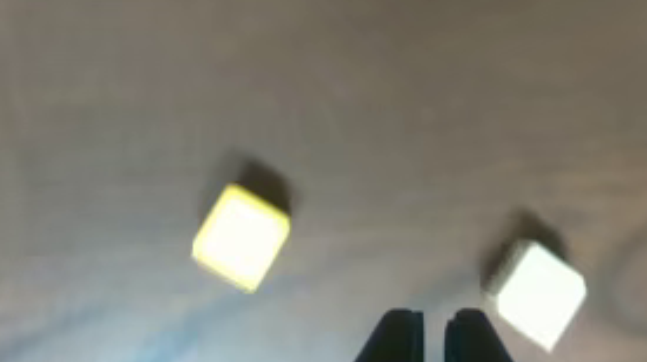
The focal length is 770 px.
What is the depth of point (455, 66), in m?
0.368
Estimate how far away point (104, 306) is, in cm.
32.7
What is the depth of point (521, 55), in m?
0.374
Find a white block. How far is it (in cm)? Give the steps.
Position in the image: (535, 287)
Edges: (501, 267), (572, 318)
Size in the image = √((572 - 501)² + (318 - 267)²) = 87 px
Physical size ≈ 3.7 cm
Distance from the camera = focal length · physical size / size in the image = 770 · 3.7 / 87 = 32.7 cm
